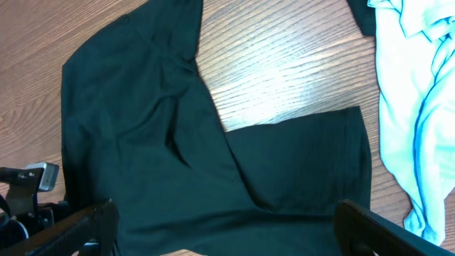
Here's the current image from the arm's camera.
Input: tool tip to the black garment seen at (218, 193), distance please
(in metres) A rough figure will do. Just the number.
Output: 0.29
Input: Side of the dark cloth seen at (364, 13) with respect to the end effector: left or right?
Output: right
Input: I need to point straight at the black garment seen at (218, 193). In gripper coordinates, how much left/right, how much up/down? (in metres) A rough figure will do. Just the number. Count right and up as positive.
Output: [-0.01, -0.19]
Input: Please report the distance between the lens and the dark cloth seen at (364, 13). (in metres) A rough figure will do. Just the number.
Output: 0.31
